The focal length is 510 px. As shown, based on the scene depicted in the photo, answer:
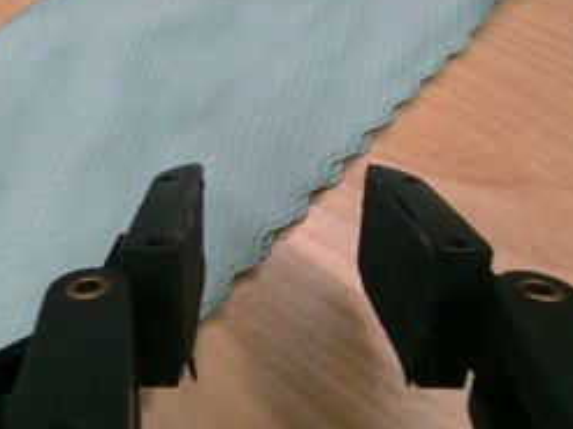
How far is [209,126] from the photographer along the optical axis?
0.477 ft

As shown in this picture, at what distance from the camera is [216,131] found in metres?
0.145

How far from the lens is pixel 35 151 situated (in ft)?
0.466

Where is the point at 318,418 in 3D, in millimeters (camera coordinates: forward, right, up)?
(109, 7, -43)

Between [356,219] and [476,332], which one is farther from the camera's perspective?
[356,219]

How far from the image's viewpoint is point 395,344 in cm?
8.3

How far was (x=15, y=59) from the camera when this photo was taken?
0.514 ft

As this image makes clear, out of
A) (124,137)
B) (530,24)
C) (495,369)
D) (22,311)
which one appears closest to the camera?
(495,369)

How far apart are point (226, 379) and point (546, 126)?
11.2 cm

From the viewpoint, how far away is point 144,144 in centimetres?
14.3

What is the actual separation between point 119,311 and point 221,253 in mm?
64

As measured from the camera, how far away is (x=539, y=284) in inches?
2.81

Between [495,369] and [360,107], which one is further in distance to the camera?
[360,107]

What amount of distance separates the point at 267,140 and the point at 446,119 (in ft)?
0.170

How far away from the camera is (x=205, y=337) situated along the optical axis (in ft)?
0.384

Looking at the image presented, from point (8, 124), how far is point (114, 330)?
11.7 cm

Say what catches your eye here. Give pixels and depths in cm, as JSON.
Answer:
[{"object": "cloth", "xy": [135, 86], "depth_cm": 15.4}]

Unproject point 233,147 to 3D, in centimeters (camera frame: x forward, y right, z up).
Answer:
(14.2, -1.5, 1.9)
